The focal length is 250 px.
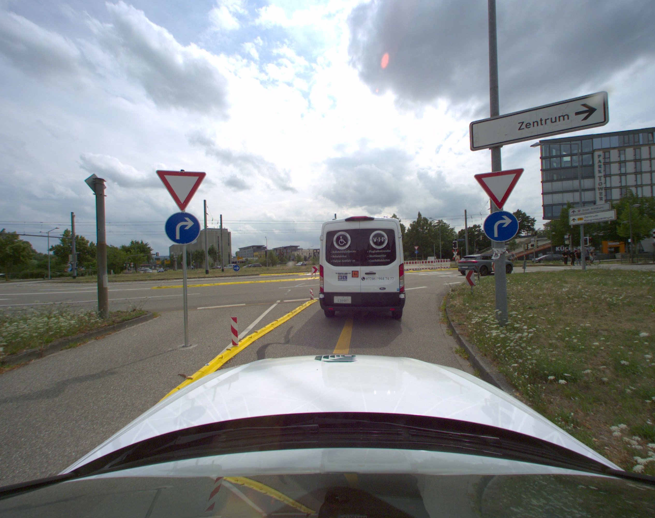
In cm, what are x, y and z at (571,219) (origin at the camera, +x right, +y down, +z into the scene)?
(1864, -295, 1881)

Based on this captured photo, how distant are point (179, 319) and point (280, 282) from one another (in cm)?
982

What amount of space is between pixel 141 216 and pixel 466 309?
23.9ft

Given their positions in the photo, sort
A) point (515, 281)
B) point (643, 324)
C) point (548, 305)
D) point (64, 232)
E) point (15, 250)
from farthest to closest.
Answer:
point (64, 232)
point (15, 250)
point (515, 281)
point (548, 305)
point (643, 324)

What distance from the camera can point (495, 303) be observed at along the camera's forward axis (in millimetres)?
6791

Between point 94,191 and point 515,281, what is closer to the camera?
point 94,191

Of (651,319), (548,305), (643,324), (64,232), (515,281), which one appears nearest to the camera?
(643,324)

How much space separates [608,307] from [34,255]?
77.6m

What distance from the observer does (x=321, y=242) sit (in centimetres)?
576

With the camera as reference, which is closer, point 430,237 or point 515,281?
point 515,281

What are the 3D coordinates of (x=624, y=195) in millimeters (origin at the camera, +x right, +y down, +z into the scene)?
(57407, -12113, 47400)

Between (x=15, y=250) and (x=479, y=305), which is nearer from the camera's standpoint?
(x=479, y=305)

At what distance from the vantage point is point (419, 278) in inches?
677

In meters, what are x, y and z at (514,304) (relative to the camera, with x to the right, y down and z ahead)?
(4.77, 1.16, 6.29)

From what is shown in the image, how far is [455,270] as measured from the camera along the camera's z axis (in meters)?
18.7

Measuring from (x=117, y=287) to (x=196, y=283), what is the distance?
16.2ft

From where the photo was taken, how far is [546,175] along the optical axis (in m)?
4.35

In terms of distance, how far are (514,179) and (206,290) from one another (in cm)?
1403

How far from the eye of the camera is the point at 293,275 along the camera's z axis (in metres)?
23.0

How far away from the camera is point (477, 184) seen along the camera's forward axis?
4.96 metres

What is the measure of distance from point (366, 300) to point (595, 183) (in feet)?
275

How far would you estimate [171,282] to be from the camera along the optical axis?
19.7 metres

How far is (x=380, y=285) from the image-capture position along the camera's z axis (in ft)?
17.7
